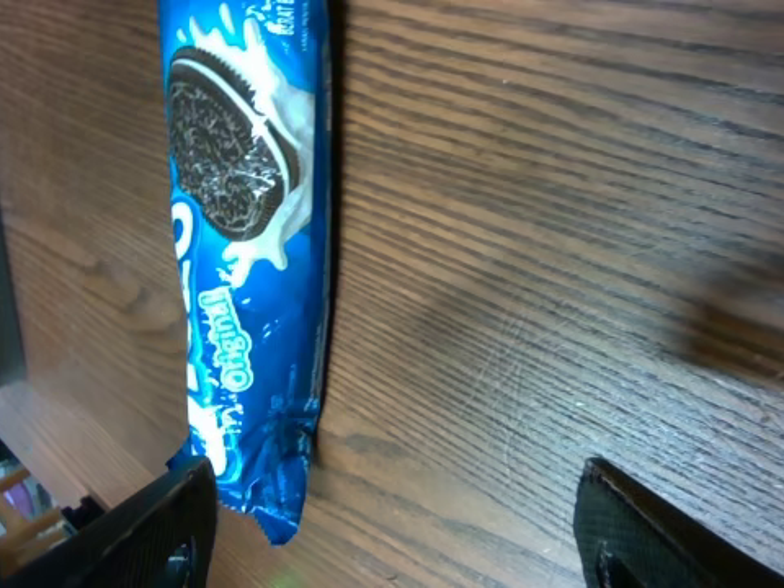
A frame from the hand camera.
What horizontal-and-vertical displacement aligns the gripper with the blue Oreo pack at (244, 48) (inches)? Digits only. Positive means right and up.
(-1.4, +2.8)

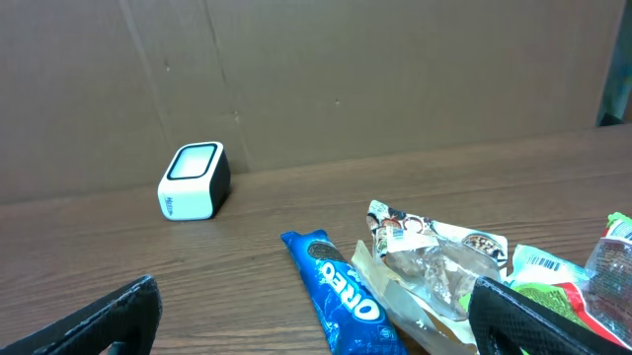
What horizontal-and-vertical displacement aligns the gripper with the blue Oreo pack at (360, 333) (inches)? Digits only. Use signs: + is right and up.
(+1.5, -5.7)

